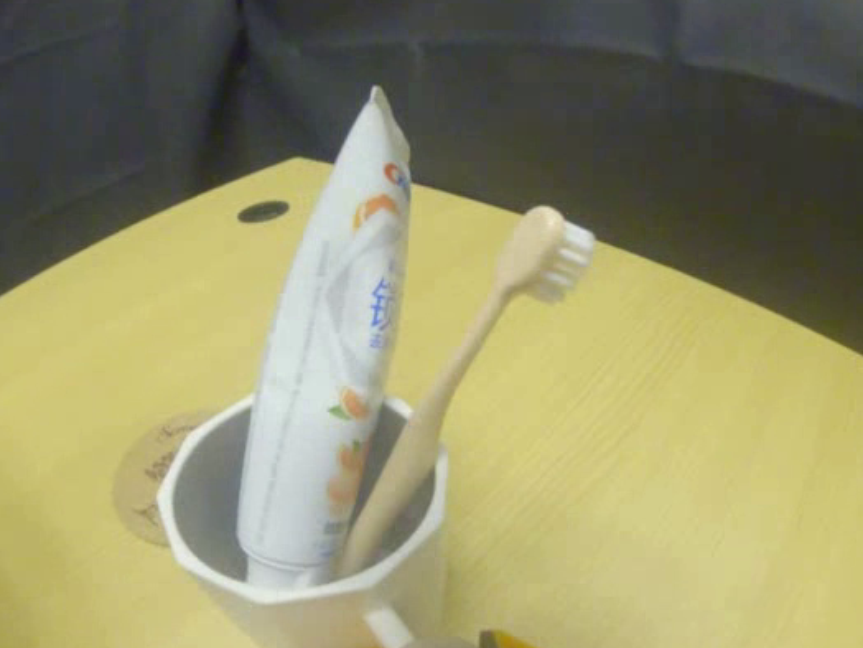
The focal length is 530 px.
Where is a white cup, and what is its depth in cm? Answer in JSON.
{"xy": [307, 622], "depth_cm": 12.1}
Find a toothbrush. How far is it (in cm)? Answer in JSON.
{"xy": [547, 248], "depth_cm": 10.7}
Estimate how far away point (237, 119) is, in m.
0.784
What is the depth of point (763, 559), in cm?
22.0
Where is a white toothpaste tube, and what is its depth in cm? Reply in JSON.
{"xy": [343, 292], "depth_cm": 11.3}
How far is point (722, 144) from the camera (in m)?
0.349
